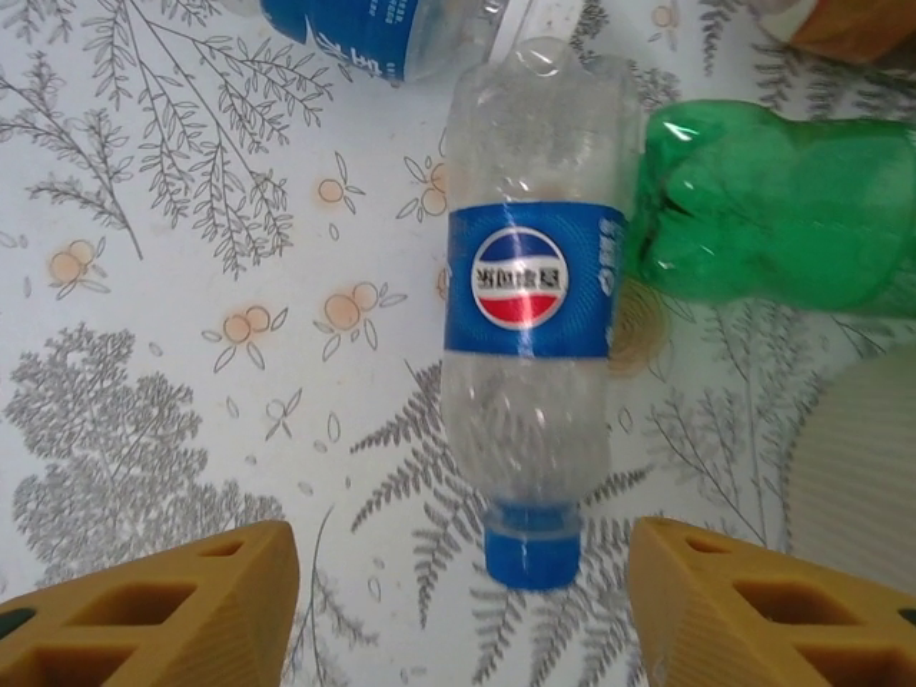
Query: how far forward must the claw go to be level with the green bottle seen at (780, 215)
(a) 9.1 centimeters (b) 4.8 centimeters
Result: a
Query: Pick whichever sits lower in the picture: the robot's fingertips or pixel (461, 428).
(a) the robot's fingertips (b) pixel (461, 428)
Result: a
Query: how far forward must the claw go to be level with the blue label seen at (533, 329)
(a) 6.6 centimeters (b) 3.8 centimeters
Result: a
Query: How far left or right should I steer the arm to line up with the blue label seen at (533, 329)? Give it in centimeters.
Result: right by 1.9 centimeters
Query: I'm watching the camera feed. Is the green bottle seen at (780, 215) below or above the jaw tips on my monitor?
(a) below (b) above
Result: b
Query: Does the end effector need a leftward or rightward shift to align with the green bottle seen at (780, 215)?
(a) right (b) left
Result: a
